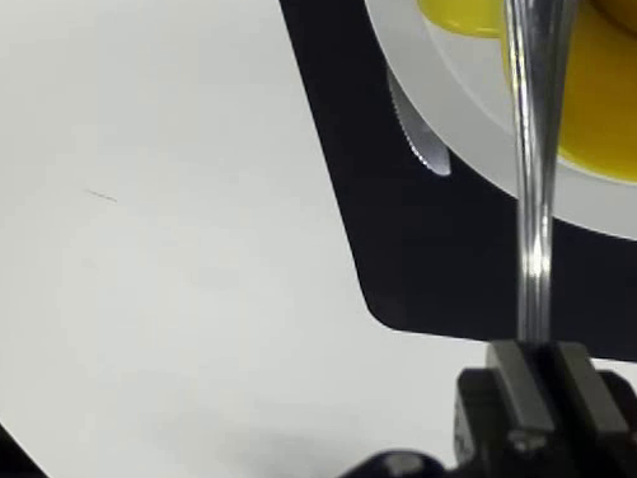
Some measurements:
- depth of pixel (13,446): 277 cm
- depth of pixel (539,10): 16 cm
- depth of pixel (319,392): 59 cm
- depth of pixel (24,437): 84 cm
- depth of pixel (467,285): 47 cm
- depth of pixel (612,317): 44 cm
